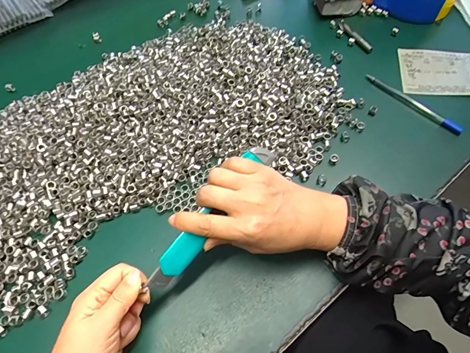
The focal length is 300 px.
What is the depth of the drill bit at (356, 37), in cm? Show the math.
Opposite edges: (339, 22), (371, 51)
Physical size across the view ≈ 6.6 cm
Size in pixels = √((371 − 339)² + (51 − 22)²) = 43 px
Depth = focal length × physical size ÷ size in pixels = 300 × 6.6 ÷ 43 = 46.0 cm
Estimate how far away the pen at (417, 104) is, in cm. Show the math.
Opposite edges: (365, 76), (461, 132)
Physical size across the view ≈ 14.7 cm
Size in pixels = √((461 − 365)² + (132 − 76)²) = 111 px
Depth = focal length × physical size ÷ size in pixels = 300 × 14.7 ÷ 111 = 39.7 cm
